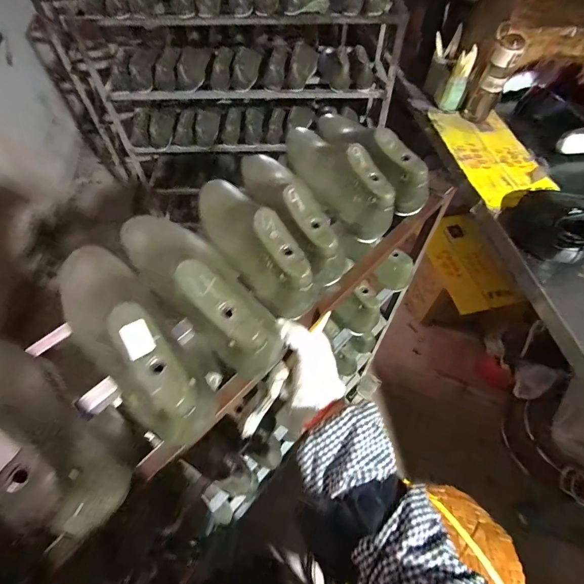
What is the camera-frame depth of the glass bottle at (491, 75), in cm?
97.3
